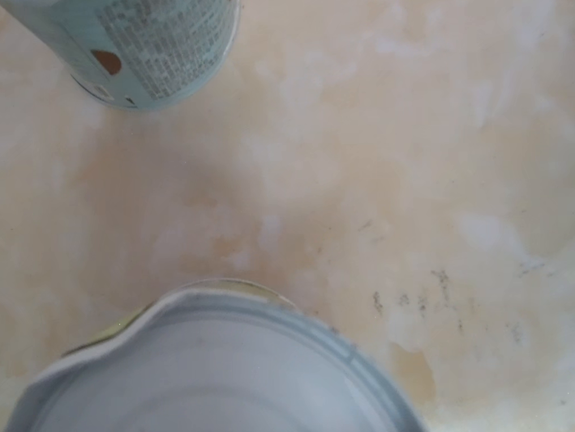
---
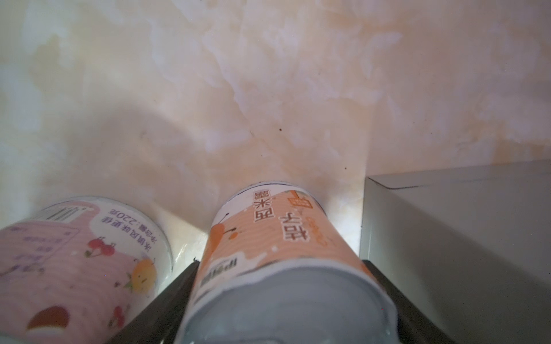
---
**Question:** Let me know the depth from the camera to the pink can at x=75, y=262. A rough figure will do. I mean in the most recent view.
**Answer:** 7 cm.

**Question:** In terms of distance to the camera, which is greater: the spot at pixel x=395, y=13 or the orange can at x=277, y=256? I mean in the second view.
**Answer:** The spot at pixel x=395, y=13.

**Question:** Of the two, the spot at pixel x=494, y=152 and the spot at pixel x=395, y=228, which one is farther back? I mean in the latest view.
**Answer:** The spot at pixel x=494, y=152.

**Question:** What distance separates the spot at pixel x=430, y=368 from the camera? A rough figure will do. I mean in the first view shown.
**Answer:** 14 cm.

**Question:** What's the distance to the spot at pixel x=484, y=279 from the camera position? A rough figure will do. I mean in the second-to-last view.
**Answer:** 14 cm.

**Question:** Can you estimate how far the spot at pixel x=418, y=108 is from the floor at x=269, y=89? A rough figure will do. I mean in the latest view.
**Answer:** 9 cm.

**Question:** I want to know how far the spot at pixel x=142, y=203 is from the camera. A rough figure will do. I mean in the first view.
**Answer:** 14 cm.

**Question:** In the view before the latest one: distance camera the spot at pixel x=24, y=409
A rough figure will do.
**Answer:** 5 cm.

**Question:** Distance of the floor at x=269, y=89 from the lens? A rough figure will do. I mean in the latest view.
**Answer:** 10 cm.

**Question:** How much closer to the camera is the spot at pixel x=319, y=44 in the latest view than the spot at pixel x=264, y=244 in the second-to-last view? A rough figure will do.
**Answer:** 4 cm.

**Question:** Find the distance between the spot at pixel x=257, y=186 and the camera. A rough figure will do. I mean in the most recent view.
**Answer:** 11 cm.

